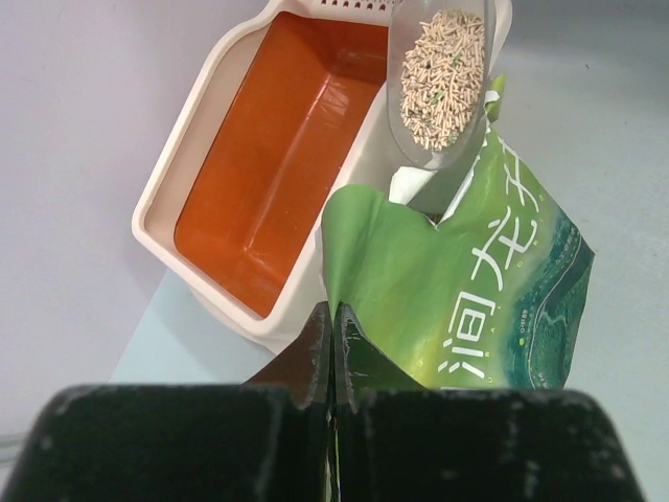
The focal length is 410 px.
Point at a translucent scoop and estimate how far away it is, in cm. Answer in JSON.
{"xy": [446, 156], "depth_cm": 20.4}
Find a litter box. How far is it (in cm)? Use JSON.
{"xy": [282, 124], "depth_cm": 53.3}
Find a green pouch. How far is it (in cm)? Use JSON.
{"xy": [470, 300], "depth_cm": 21.2}
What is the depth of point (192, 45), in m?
0.520
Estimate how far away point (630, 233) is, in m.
0.343
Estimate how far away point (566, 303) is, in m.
0.276
